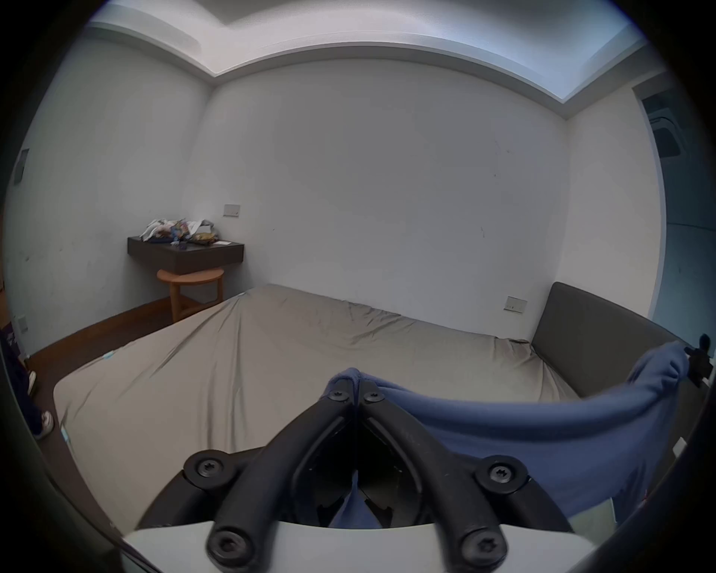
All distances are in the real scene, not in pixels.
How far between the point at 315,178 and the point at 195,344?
1.16 meters

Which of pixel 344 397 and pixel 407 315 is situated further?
pixel 407 315

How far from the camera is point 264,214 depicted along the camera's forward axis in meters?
1.36

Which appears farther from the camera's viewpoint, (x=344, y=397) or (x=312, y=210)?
(x=312, y=210)

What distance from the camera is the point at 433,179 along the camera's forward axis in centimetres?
112.6

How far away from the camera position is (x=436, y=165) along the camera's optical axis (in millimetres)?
1100

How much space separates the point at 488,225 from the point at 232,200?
1.84 meters

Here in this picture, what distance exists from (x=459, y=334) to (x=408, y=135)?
4.211 feet

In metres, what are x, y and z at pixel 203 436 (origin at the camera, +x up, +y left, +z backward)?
(-0.348, 0.361, -0.326)

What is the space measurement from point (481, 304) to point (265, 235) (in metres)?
1.56

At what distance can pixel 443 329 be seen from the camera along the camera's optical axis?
1247mm

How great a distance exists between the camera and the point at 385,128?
1.09m

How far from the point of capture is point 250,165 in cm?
129.8

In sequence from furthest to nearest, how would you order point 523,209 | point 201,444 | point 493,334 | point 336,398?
1. point 493,334
2. point 523,209
3. point 201,444
4. point 336,398

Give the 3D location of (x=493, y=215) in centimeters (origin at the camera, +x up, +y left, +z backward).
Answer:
(44.9, -84.0, -110.1)

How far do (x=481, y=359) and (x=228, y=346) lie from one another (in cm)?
116.3

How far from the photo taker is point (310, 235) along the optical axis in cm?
134.1

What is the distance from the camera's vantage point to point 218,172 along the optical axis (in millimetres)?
1354

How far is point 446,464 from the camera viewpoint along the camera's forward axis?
0.148 ft

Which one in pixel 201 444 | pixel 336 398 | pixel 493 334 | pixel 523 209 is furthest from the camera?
pixel 493 334

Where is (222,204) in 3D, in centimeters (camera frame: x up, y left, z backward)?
(67.9, 110.9, -141.3)

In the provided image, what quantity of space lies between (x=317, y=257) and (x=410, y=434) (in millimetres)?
1361

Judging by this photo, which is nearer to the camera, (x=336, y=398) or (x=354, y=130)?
(x=336, y=398)
